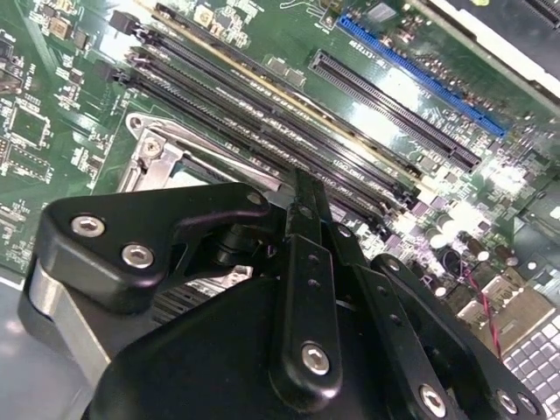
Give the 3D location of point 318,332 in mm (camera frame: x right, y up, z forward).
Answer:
(8, -25, 69)

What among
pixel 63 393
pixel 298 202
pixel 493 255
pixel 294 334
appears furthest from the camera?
pixel 493 255

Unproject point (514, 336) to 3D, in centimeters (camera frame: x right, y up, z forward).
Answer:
(11.8, -6.4, 17.0)

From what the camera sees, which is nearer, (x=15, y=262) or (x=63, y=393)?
(x=63, y=393)

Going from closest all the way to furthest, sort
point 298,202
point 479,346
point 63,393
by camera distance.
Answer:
point 479,346 → point 298,202 → point 63,393

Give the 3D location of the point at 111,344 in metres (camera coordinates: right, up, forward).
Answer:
(-0.031, -0.025, 0.063)

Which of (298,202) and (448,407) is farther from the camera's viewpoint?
(298,202)

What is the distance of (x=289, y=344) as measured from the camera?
0.06 meters

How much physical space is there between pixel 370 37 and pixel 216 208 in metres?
0.10

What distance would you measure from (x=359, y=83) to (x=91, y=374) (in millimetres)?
138

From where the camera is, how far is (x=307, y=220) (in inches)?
4.59

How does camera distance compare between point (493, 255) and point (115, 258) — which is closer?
point (115, 258)

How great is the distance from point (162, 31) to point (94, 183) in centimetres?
8.5

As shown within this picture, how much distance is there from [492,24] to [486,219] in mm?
124

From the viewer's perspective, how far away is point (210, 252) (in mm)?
107

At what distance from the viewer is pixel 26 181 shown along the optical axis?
181mm

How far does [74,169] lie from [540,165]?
0.24 meters

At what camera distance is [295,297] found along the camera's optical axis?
7.6 cm

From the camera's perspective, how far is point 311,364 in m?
0.06

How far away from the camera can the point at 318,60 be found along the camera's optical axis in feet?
0.47

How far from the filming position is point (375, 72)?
0.15 metres

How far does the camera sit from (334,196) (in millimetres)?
175
